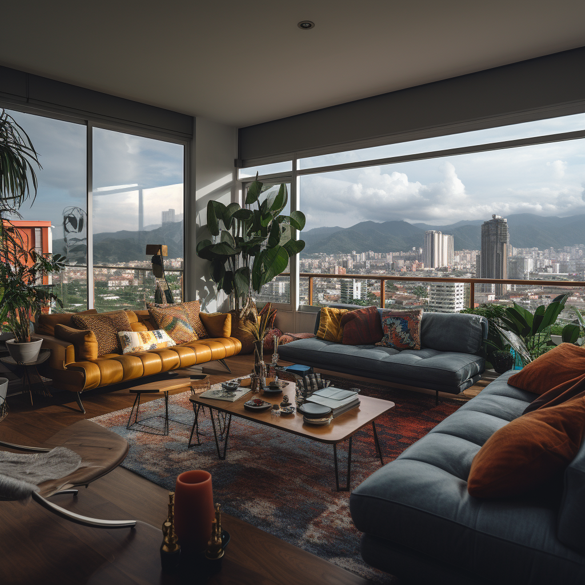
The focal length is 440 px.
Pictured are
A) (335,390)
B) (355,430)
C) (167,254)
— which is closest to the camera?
(355,430)

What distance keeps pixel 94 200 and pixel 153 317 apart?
5.23ft

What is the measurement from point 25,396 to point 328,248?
13.5 feet

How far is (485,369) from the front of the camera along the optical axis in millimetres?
4465

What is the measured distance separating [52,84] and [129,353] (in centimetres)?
298

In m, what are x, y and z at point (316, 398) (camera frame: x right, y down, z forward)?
(0.14, 0.64, 2.65)

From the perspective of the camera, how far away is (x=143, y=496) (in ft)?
7.70

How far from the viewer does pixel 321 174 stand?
621 cm

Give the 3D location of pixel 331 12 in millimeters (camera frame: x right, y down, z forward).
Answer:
(297, -2125, 3350)

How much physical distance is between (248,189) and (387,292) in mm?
2384

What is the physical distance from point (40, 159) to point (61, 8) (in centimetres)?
182

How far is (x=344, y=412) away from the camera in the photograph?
2604 millimetres

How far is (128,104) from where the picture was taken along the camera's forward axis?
5.34 metres

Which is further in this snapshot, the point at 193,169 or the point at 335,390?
the point at 193,169

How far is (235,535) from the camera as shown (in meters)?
1.98

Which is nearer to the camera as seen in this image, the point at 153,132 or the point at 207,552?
the point at 207,552

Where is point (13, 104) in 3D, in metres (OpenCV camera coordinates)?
(-2.81, -1.89, 4.45)

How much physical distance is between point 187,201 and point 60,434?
14.7ft

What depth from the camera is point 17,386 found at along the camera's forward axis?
4.41m

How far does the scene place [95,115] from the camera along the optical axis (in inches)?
199

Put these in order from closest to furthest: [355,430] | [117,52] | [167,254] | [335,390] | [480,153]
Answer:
[355,430] → [335,390] → [117,52] → [480,153] → [167,254]

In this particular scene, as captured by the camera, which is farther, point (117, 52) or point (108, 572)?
point (117, 52)

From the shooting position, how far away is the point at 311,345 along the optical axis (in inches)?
179
